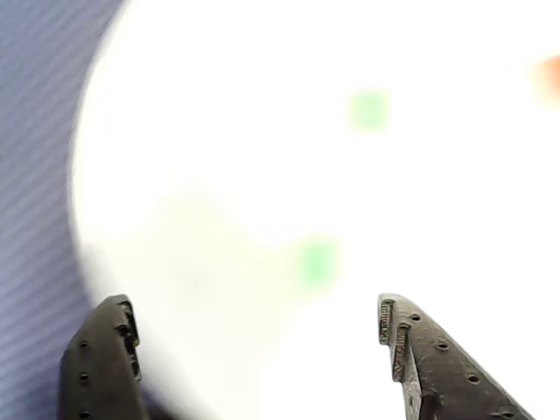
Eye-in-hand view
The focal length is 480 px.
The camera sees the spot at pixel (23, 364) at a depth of 222 mm.
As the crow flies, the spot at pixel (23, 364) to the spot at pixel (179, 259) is 131 mm.
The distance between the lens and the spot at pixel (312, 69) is 211 mm.
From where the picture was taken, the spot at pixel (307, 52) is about 211 mm away.
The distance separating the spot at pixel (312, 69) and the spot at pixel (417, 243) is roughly 91 mm.
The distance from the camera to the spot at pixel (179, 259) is 225 mm.
